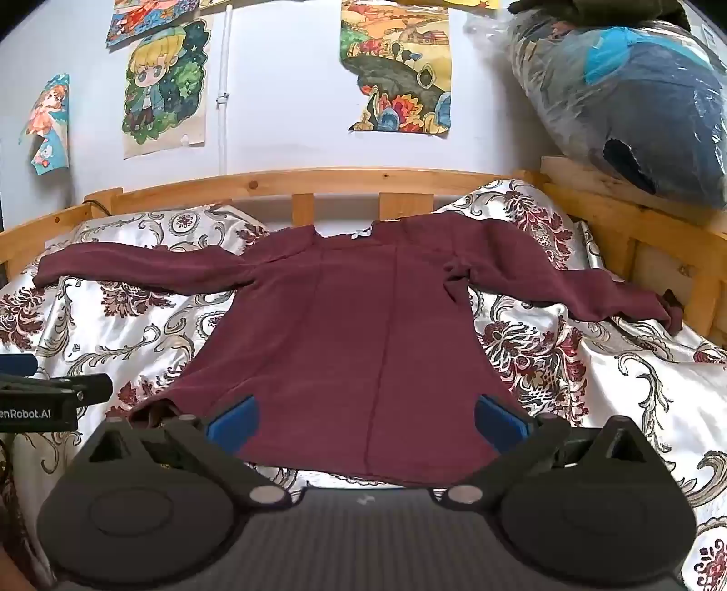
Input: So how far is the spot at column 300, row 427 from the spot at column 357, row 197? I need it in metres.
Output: about 0.562 metres
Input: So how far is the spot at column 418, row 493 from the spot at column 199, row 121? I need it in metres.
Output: about 0.874 metres
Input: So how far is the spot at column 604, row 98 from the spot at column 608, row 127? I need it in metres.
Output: about 0.047 metres
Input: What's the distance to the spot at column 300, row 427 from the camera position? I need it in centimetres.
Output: about 28.0 centimetres
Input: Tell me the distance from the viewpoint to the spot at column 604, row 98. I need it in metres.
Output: about 0.323 metres
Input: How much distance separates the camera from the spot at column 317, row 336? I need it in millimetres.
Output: about 417 millimetres
